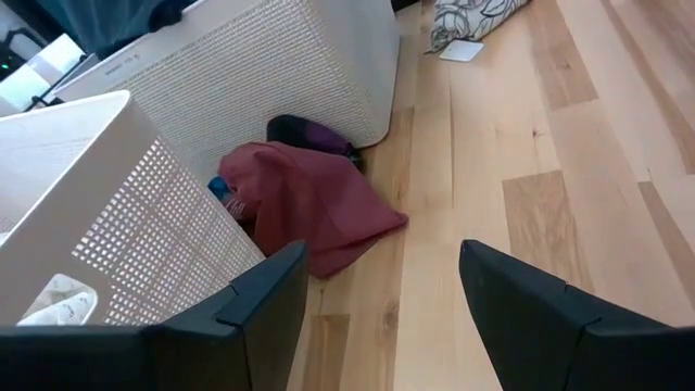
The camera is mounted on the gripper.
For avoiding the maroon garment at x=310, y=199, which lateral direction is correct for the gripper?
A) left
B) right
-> B)
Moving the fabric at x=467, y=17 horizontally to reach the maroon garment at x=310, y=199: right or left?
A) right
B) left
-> B)
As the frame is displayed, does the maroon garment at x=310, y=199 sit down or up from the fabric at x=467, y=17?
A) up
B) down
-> B)
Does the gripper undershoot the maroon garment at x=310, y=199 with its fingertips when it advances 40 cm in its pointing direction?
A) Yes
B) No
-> B)
